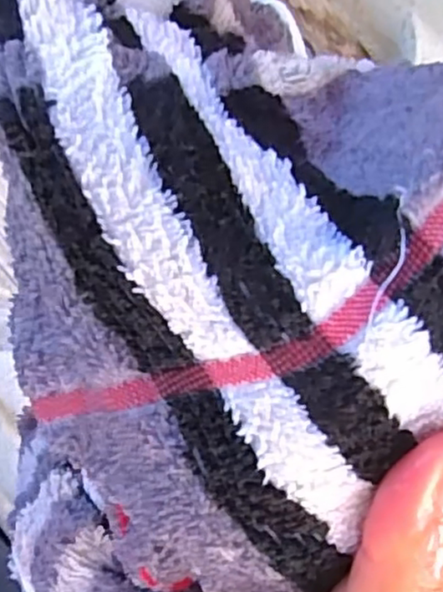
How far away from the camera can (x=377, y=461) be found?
0.385ft

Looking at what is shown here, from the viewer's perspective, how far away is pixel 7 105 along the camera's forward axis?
12.5cm

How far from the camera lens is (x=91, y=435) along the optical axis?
0.439ft

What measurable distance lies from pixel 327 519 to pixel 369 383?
0.100 ft

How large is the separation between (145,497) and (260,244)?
0.054m

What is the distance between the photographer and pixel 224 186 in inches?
4.58

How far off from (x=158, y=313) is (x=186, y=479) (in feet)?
0.103

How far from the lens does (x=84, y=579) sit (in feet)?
0.528

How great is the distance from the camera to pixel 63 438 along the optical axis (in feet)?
0.449

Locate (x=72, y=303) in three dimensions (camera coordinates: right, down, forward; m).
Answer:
(-0.027, 0.002, 0.129)

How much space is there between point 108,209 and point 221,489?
5.3 centimetres

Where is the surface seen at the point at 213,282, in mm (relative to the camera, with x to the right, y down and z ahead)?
(-1, -2, 114)

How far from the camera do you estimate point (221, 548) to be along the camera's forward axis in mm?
123

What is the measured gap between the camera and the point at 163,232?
115 mm

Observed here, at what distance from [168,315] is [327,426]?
1.34 inches

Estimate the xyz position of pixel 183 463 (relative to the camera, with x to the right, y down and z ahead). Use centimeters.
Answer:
(-0.7, 3.1, 12.1)

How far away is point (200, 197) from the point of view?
11.7cm

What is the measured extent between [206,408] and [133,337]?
1.9 centimetres
